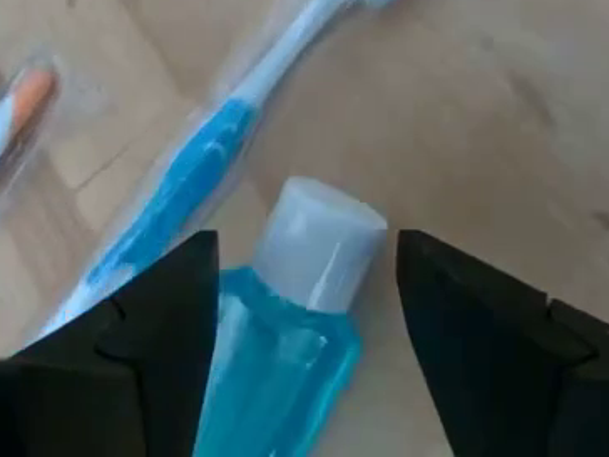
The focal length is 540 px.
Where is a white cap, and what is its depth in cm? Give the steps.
Location: (301, 292)
Opposite edges: (294, 301), (343, 193)
Apparent span = √((343 − 294)² + (301 − 193)²) = 119 px
Actual span ≈ 2.5 cm
Depth = focal length × actual span / apparent span = 540 × 2.5 / 119 = 11.3 cm
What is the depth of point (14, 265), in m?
0.161
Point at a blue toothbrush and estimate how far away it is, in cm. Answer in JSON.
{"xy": [253, 106], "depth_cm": 12.6}
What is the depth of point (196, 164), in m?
0.128
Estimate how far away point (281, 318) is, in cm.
11.4
